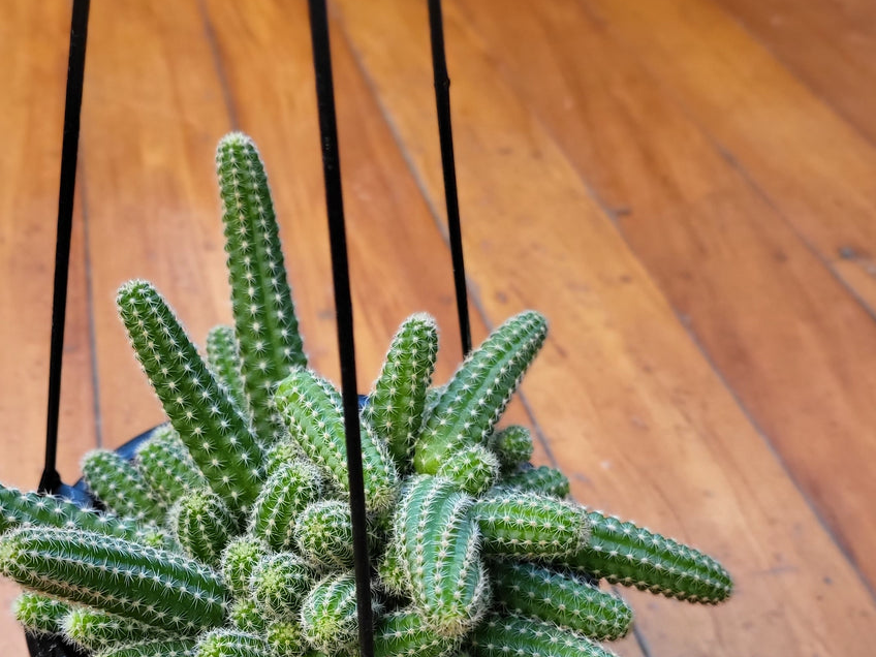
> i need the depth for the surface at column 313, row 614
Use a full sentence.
The depth of the surface at column 313, row 614 is 0.513 m.
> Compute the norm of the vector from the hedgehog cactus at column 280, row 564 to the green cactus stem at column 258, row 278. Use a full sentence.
The distance of the hedgehog cactus at column 280, row 564 from the green cactus stem at column 258, row 278 is about 0.095 m.
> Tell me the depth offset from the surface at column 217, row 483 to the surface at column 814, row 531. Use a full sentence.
The depth of the surface at column 814, row 531 exceeds that of the surface at column 217, row 483 by 0.191 m.
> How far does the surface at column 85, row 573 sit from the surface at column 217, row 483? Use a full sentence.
Going straight from the surface at column 217, row 483 to the surface at column 85, row 573 covers 0.069 m.
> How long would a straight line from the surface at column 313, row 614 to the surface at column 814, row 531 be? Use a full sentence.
The 3D distance between the surface at column 313, row 614 and the surface at column 814, row 531 comes to 0.320 m.
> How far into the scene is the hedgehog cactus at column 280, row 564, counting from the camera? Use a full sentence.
The camera sees the hedgehog cactus at column 280, row 564 at a depth of 0.528 m.
